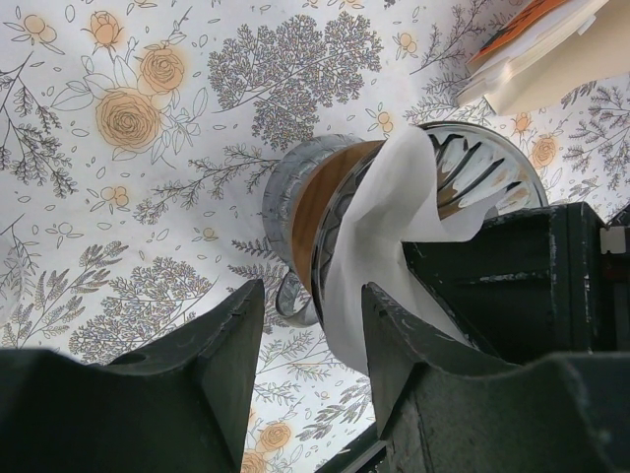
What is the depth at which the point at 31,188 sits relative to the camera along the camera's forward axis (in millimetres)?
248

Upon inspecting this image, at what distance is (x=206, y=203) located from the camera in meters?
0.281

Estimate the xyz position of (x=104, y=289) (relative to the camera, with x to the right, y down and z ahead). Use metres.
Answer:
(-0.152, 0.035, 0.274)

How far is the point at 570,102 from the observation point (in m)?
0.352

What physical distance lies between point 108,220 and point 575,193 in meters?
0.418

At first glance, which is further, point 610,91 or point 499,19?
point 610,91

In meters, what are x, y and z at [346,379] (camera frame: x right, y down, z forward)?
(0.028, 0.127, 0.349)

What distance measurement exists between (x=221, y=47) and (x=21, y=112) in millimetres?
133

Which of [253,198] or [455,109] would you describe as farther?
[455,109]

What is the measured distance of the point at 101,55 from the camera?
9.58 inches

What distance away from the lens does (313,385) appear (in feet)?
1.116

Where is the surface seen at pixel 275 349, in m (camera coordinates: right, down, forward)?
(-0.035, 0.092, 0.322)

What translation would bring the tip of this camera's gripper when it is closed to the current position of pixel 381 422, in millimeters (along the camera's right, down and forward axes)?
(20, 32, -41)

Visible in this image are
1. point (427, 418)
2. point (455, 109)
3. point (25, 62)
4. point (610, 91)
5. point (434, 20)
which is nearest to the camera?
point (427, 418)

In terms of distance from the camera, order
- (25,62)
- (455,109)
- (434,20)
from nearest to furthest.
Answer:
(25,62) < (434,20) < (455,109)

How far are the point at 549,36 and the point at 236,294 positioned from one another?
26.2 cm

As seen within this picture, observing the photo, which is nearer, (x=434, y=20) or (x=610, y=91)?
(x=434, y=20)

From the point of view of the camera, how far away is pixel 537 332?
136mm

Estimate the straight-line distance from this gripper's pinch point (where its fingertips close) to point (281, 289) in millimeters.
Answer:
165

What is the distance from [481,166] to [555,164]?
0.863ft

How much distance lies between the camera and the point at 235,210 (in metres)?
0.288

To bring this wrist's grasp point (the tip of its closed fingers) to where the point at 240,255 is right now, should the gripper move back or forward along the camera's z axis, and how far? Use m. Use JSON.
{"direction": "forward", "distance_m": 0.147}

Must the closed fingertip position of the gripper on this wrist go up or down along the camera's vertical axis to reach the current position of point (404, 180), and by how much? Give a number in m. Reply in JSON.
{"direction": "up", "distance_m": 0.040}

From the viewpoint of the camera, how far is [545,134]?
352 millimetres

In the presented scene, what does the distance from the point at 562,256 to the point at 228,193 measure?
0.721ft

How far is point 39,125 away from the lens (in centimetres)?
24.2

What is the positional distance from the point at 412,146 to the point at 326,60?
0.611ft
